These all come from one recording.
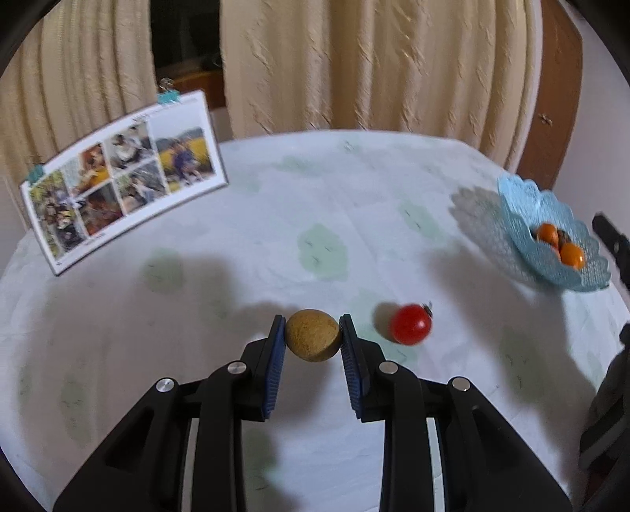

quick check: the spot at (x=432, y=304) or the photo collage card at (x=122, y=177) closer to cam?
I'd say the spot at (x=432, y=304).
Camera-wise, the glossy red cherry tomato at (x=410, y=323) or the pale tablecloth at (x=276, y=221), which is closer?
Pretty sure it's the glossy red cherry tomato.
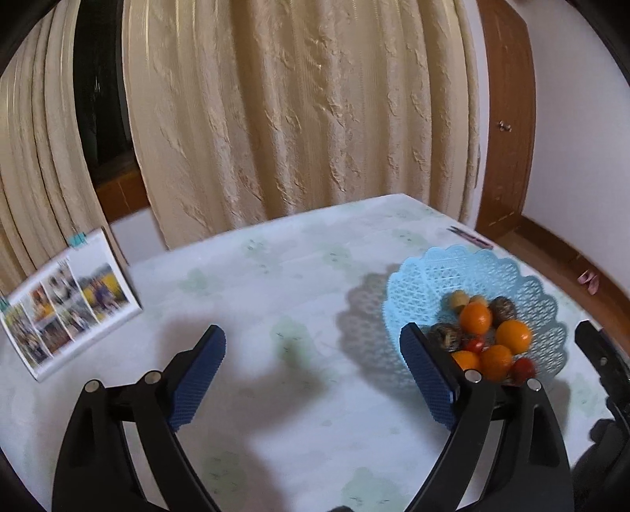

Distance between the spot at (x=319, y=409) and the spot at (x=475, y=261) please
Close to 255 millimeters.
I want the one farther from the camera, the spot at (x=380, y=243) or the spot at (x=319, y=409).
My answer is the spot at (x=380, y=243).
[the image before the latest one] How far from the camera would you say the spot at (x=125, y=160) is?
It's about 214 millimeters away.
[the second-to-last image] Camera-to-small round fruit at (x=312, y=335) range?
105 millimeters from the camera.
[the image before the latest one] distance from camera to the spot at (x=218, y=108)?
Estimated at 534 millimeters.
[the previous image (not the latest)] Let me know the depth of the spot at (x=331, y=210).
The depth is 263 millimeters.
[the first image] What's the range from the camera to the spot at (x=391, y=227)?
Looks like 244 millimeters.
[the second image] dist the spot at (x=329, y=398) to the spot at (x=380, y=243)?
268 millimeters
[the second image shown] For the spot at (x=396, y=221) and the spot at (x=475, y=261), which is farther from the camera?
That would be the spot at (x=396, y=221).
